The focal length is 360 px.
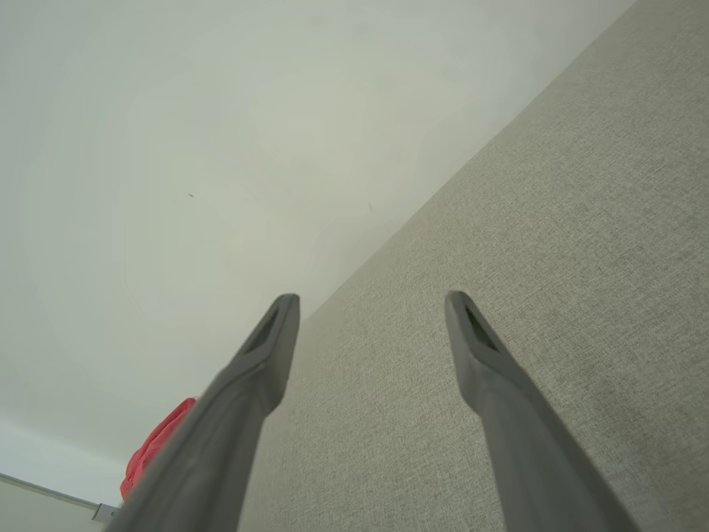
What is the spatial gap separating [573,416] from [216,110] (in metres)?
0.62

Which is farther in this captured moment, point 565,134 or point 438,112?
point 438,112

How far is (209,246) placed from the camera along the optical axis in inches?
28.21

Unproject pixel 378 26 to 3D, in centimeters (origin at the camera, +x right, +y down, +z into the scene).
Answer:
(3.4, -33.0, 52.1)

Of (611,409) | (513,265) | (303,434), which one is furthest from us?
(303,434)

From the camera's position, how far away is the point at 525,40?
509 mm

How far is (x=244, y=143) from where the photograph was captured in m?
0.61

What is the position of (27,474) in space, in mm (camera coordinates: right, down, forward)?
(-921, 586, 1010)

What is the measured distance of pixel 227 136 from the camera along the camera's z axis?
2.006 ft

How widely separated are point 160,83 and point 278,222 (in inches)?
10.41

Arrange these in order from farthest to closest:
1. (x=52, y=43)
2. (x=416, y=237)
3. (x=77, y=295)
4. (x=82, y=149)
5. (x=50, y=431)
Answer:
(x=50, y=431) → (x=77, y=295) → (x=82, y=149) → (x=52, y=43) → (x=416, y=237)

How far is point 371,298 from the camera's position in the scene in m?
0.39

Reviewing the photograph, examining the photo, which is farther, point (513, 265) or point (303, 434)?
point (303, 434)

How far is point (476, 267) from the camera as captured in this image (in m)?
0.27

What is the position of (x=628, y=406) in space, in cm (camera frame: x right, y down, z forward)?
(11.8, 6.0, 14.0)

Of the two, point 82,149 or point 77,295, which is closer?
point 82,149

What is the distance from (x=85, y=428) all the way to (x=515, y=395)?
1.33 metres

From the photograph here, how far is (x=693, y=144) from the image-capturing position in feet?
0.60

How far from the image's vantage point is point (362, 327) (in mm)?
365

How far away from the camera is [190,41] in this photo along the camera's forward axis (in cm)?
54.9

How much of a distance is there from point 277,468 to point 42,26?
67.7 cm

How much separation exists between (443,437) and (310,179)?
1.682 feet

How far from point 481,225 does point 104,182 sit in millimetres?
661
